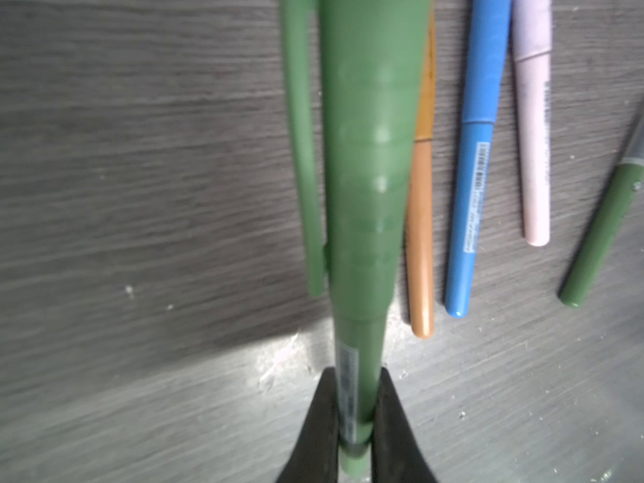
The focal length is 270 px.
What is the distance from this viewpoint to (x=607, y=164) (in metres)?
0.13

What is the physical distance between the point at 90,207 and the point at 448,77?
130 millimetres

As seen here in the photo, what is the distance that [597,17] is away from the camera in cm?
11.0

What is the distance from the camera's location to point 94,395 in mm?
98

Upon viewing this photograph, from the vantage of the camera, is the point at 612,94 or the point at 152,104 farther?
the point at 612,94

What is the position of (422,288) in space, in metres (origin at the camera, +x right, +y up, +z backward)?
(0.044, -0.019, -0.112)

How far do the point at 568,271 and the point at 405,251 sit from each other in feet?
0.37

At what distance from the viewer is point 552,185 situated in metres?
0.13

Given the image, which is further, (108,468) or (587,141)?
(587,141)

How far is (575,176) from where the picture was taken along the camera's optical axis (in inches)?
5.07

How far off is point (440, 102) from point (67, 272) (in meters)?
0.14

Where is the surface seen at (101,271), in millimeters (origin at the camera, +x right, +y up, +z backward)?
(-67, -8, -91)

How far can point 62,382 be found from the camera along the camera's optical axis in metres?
0.10

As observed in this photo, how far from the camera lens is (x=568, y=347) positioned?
15.9 cm

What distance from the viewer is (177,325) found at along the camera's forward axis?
10.0 cm

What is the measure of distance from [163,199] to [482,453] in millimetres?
213

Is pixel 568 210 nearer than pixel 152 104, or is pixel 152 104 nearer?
pixel 152 104

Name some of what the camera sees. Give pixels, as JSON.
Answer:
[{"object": "capped green pen", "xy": [368, 167]}]
